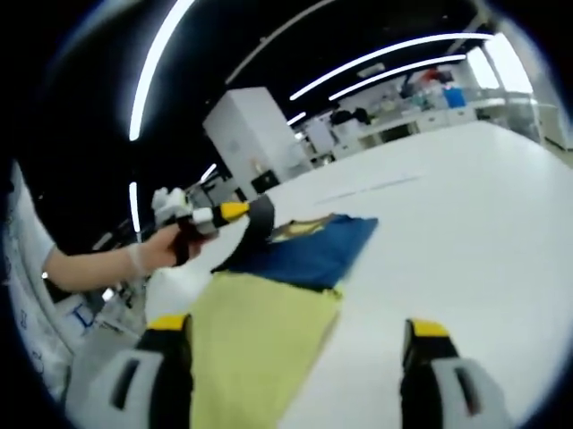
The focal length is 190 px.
the white pillar seen at (x=246, y=134) distance from viewpoint: 2.65 m
the spot at (x=223, y=374) range from camera: 0.16 m
front-most of the spot at (x=240, y=179), the spot at (x=247, y=336): The spot at (x=247, y=336)
depth of the spot at (x=298, y=117): 5.18 m
the spot at (x=349, y=250) observed depth: 0.25 m
Distance (the spot at (x=223, y=374), the white pillar seen at (x=246, y=134)): 3.11 m
range to the spot at (x=245, y=306): 0.26 m
